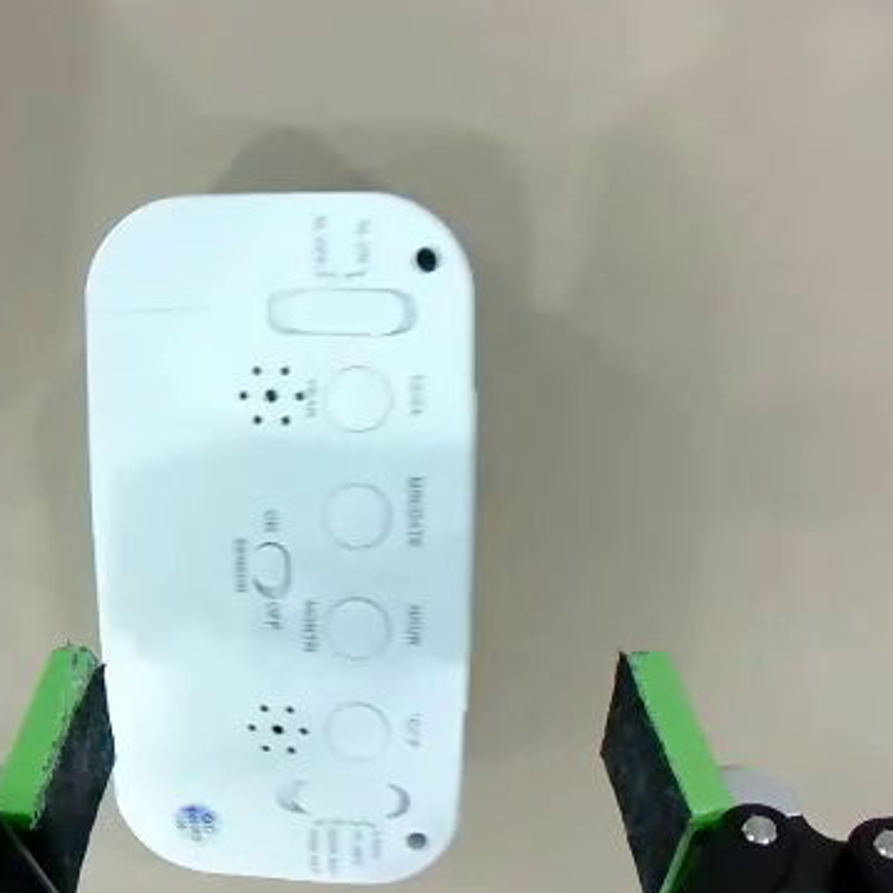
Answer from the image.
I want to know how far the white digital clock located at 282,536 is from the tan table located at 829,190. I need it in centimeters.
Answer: Estimated: 14.9 centimeters.
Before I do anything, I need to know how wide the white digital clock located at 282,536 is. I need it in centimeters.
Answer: 7.1 centimeters, roughly.
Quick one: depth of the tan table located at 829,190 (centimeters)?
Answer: About 18.5 centimeters.
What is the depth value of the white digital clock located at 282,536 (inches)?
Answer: Roughly 6.4 inches.
